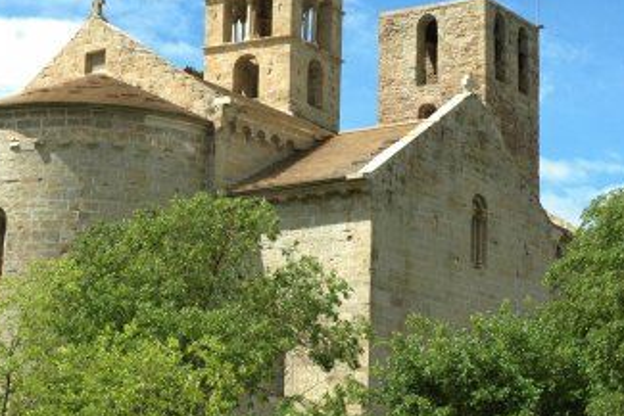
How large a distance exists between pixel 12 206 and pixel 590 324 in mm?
14872

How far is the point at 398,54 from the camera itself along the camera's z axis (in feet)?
178

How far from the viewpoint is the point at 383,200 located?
35.1 m

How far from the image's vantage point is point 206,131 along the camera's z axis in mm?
37567

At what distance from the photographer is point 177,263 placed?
1161 inches

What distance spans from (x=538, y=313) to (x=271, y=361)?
6920 mm

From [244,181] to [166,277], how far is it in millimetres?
8803

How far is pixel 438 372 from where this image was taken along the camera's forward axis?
91.0 feet

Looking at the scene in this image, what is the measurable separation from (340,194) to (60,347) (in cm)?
1233

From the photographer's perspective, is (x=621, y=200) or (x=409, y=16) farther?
(x=409, y=16)

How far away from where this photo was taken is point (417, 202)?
36.5 metres

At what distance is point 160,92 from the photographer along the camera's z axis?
40.7 m

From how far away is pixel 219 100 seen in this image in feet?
125

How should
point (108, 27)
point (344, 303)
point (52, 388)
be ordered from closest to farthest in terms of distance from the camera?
1. point (52, 388)
2. point (344, 303)
3. point (108, 27)

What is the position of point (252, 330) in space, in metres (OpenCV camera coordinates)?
(-1.10, 2.27, 27.70)

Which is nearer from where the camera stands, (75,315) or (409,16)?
(75,315)

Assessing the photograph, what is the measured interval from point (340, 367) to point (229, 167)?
6321 millimetres

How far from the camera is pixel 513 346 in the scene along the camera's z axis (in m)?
28.4

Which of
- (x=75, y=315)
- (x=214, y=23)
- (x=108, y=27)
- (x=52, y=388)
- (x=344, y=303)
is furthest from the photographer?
(x=214, y=23)

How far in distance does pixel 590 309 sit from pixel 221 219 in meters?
7.78

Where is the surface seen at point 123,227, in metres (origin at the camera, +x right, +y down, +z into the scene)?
(-3.96, 0.40, 31.47)

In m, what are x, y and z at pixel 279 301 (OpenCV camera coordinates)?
(-0.66, 1.91, 30.48)

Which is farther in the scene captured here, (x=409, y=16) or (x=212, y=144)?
(x=409, y=16)
